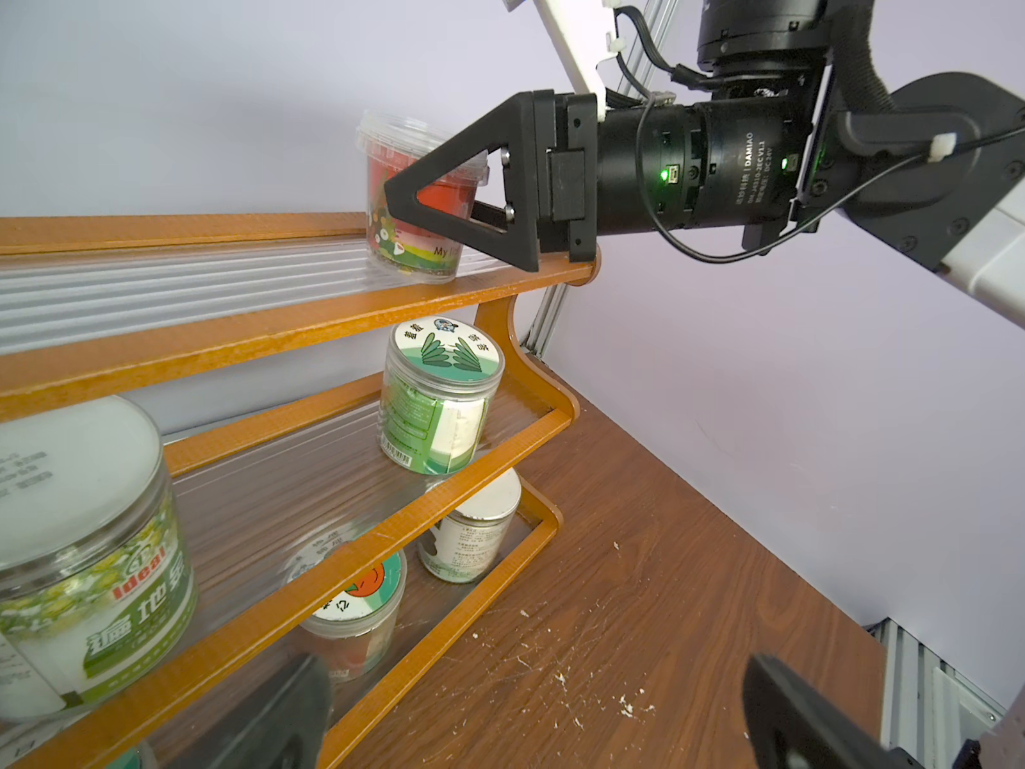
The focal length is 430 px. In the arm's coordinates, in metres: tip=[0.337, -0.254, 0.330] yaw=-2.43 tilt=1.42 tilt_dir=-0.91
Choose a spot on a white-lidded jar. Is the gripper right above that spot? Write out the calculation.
White-lidded jar: at (459, 546)
Spot straight below the gripper: below the image
Error right in the image: about 0.005 m
Error up in the image: about 0.206 m
Image right, in the arm's axes = (cos(yaw), sin(yaw)) = (cos(-2.43), sin(-2.43)) = (-0.757, -0.653)
Image up, in the arm's axes = (-sin(yaw), cos(yaw)) = (0.653, -0.757)
Move = error right * image right + error up * image up = 0.005 * (-0.757, -0.653) + 0.206 * (0.653, -0.757) = (0.131, -0.159) m
Target = tip + move = (0.337, -0.254) + (0.131, -0.159) = (0.468, -0.413) m
Distance to move = sqrt(0.131^2 + (-0.159)^2) = 0.206 m
Lined up (within 0.02 m)? 0.206 >= 0.02, so no
